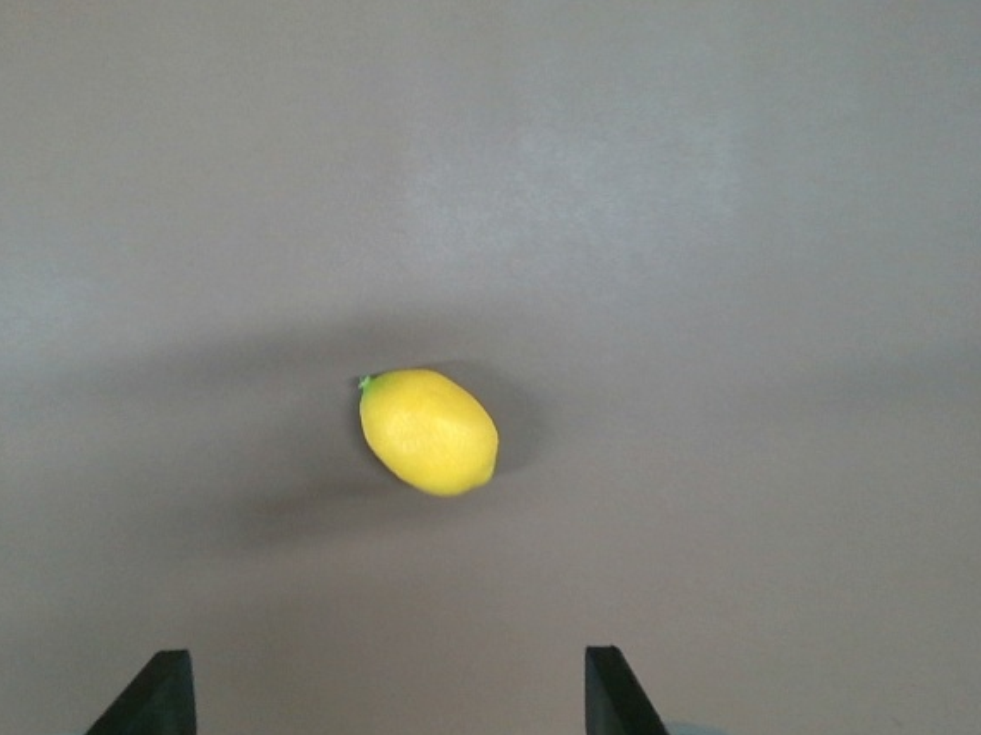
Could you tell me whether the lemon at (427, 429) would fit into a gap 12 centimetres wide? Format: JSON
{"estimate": true}
